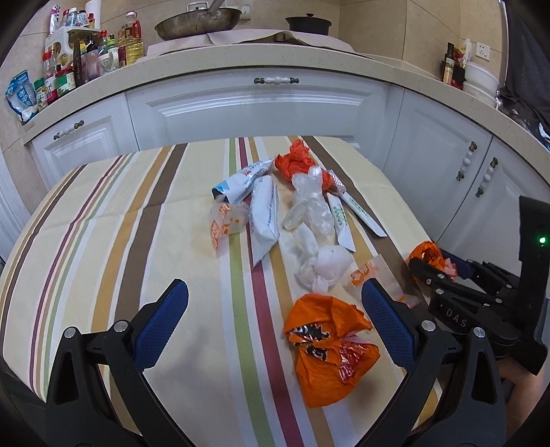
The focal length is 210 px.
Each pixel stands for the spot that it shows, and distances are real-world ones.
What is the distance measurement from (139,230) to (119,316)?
11.8cm

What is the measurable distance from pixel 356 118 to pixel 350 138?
0.255ft

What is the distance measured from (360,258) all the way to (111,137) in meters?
0.624

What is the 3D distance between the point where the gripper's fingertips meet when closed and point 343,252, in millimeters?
79

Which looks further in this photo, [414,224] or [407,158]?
[407,158]

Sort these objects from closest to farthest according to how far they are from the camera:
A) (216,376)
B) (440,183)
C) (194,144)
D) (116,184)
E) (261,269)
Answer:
(216,376), (261,269), (116,184), (194,144), (440,183)

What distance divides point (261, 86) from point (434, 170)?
54.9cm

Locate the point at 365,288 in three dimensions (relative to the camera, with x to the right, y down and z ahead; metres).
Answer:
(0.049, 0.036, 0.106)

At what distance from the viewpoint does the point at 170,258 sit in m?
0.207

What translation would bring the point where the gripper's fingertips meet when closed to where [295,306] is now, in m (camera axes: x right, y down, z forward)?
(0.015, 0.028, 0.019)

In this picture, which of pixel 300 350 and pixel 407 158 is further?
pixel 407 158

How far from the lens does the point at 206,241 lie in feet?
0.741

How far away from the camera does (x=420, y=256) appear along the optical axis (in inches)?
7.04

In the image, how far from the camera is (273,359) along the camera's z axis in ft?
0.466

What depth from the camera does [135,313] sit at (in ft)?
0.516

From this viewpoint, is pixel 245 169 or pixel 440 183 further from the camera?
pixel 440 183

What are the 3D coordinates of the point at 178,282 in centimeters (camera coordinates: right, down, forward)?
(-5.3, 3.3, 10.5)

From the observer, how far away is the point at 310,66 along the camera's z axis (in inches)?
17.43

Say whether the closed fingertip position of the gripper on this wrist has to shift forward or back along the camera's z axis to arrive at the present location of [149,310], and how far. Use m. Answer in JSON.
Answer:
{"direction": "back", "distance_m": 0.053}

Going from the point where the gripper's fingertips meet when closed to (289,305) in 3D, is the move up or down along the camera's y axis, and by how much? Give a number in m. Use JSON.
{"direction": "down", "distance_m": 0.038}

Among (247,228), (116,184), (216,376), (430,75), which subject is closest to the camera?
(216,376)

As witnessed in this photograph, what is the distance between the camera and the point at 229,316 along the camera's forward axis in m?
0.167

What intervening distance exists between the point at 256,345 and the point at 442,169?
0.643m

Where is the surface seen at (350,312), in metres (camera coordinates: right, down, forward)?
(0.049, 0.059, 0.125)

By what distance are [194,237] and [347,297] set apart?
176mm

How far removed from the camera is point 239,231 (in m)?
0.239

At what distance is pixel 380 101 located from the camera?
0.583m
